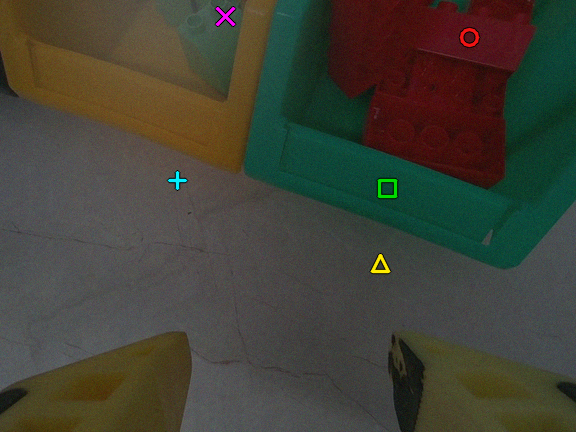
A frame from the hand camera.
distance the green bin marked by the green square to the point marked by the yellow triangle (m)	0.046
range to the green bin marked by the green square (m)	0.142
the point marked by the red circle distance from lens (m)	0.163
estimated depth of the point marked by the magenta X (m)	0.179
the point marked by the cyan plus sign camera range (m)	0.188
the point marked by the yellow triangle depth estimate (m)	0.173
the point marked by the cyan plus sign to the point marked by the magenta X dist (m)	0.088
